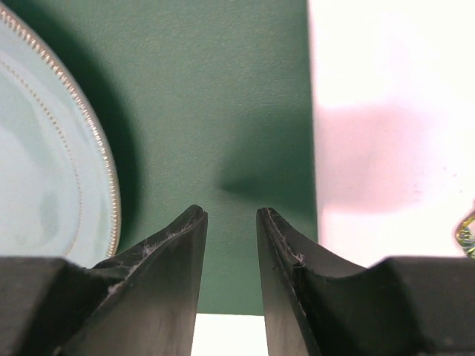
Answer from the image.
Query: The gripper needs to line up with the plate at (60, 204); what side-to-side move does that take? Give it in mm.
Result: left: 104
